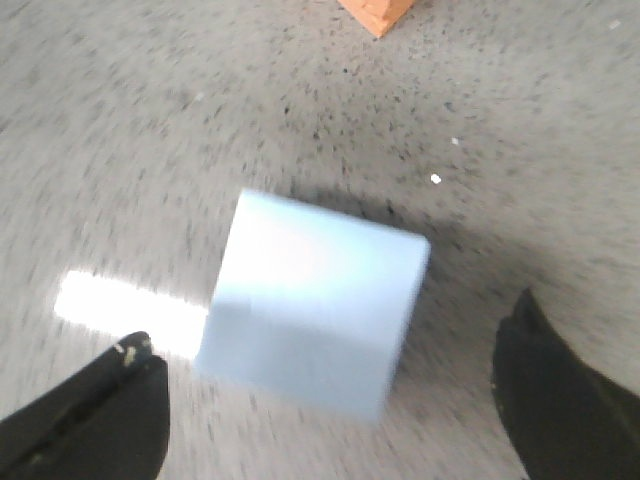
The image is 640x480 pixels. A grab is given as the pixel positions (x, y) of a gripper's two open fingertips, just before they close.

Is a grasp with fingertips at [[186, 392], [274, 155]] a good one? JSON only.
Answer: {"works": true}

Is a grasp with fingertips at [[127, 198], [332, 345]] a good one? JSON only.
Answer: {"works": false, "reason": "finger_hits_object"}

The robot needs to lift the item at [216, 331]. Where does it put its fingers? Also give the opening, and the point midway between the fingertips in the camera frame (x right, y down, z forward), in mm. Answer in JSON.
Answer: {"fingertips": [[200, 264], [419, 325]], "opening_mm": 80, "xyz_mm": [-2, 24, 174]}

